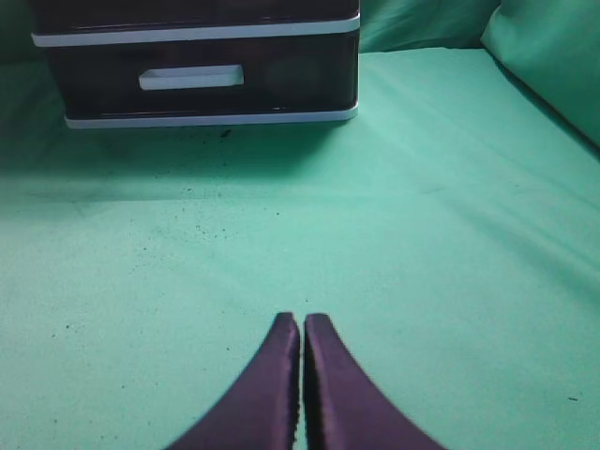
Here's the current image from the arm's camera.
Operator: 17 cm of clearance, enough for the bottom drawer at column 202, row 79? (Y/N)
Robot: Y.
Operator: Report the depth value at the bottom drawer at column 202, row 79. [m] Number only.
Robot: 0.448
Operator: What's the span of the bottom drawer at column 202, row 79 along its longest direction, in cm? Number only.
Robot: 31.7
